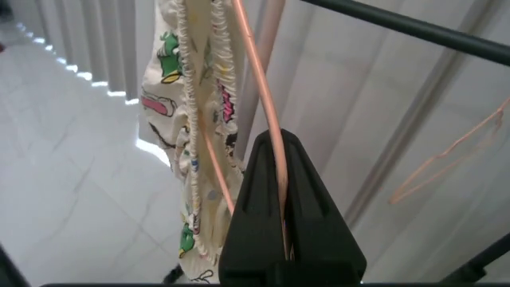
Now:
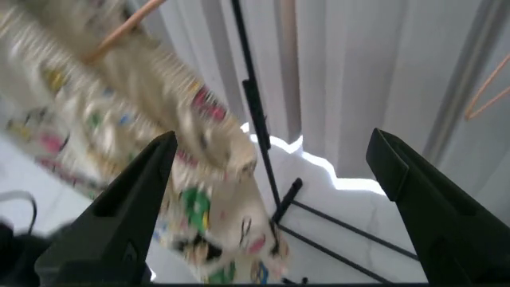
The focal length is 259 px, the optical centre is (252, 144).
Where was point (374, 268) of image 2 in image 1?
out of view
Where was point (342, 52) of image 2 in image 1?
[296, 117]
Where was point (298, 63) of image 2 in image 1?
[256, 113]
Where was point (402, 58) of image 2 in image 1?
[341, 138]
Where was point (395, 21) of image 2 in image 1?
[343, 108]
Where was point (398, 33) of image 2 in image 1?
[343, 118]
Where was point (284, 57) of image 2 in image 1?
[244, 104]
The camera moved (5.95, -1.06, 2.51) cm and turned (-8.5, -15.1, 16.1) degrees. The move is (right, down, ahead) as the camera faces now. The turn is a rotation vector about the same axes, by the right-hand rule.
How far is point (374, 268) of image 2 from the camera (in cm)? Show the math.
In image 1: out of view, so can't triangulate
Estimated depth ≈ 100.0 cm
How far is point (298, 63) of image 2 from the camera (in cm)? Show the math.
In image 1: (256, 113)
Lens distortion: small
Without the rotation = (256, 113) rotated by (8.5, 15.1, -16.1) degrees = (311, 62)
Parallax in x = 311 - 298 = 13 px
Pixels from centre = 311 - 252 = 59 px
Depth = (focal length × move right - pixels from centre × move ahead) / parallax = (259 × 5.95 - 59 × 2.51) / 13 = (1541.05 - 148.09) / 13 = 1392.96 / 13 = 107.2 cm
